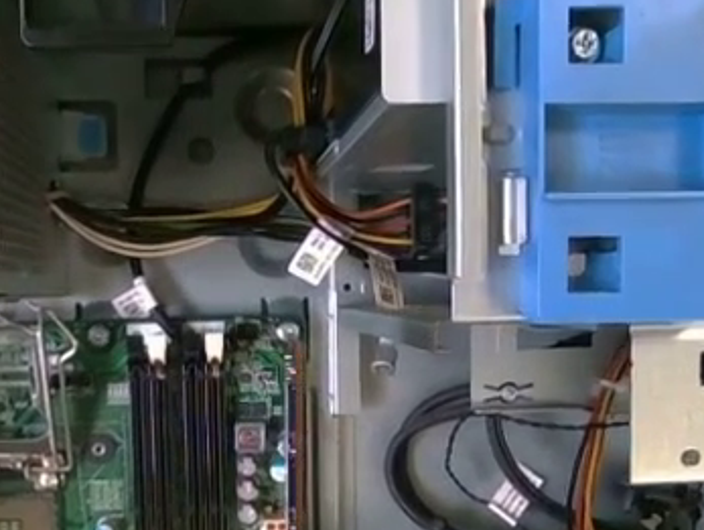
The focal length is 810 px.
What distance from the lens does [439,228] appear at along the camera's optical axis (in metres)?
0.29

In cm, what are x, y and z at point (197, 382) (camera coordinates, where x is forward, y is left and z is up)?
(29.2, 5.8, -4.4)

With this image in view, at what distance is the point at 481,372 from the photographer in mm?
274

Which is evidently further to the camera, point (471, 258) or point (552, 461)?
point (552, 461)

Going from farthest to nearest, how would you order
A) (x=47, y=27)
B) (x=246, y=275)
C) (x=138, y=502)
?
1. (x=246, y=275)
2. (x=138, y=502)
3. (x=47, y=27)

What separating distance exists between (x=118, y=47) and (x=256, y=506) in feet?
0.62

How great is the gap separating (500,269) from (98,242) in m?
0.17

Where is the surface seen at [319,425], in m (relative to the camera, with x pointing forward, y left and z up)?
(0.316, 0.013, -0.064)

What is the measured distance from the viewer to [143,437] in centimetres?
28.8

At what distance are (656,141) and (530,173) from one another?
27 mm

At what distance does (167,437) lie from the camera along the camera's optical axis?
290 millimetres

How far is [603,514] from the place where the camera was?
33.3 cm

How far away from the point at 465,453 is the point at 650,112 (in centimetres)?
19.3

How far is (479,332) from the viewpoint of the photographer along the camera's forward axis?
10.76 inches

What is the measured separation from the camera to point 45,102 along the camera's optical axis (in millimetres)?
281

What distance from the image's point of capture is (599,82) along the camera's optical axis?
0.16 m

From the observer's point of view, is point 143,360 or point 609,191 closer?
point 609,191
